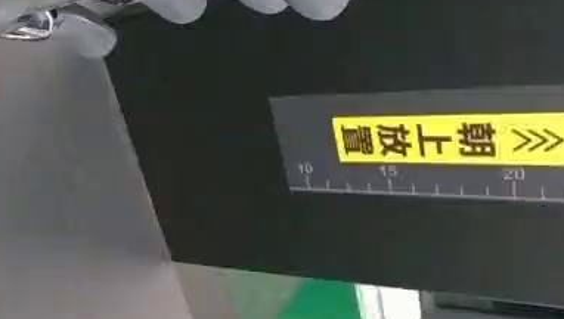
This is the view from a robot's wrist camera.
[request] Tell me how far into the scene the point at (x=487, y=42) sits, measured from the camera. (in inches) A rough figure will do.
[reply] Approx. 9 inches
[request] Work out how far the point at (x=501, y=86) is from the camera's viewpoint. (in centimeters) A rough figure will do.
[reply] Approx. 24 centimeters
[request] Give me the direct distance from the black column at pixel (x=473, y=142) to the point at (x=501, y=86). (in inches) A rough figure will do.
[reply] Approx. 1 inch
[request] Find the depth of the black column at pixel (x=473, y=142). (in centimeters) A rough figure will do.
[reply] Approx. 25 centimeters
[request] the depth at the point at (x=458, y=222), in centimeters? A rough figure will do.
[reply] Approx. 27 centimeters
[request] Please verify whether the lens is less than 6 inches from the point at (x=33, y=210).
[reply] No
